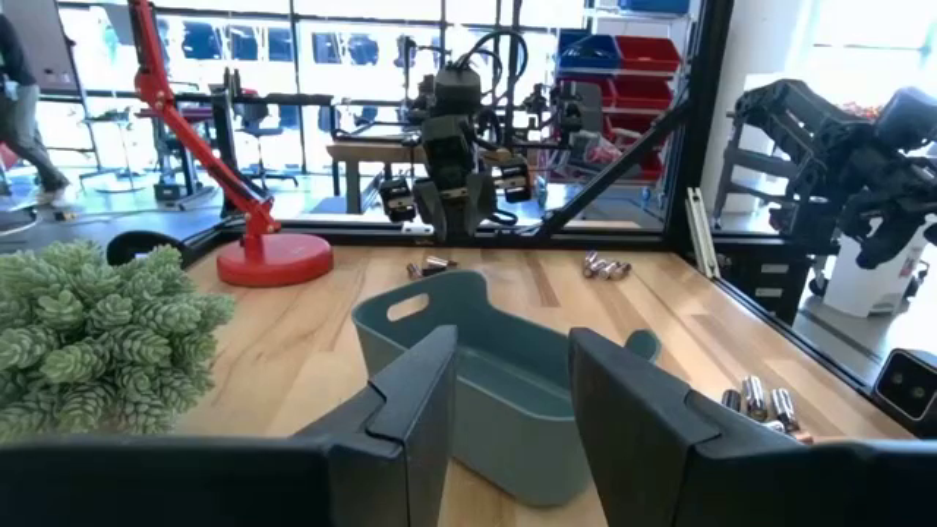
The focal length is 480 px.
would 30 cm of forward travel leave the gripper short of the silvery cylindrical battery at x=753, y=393 Nope
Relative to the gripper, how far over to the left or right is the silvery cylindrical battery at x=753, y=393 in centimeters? Estimate: 22.2 cm right.
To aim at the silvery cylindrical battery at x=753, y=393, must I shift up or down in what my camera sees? Direction: down.
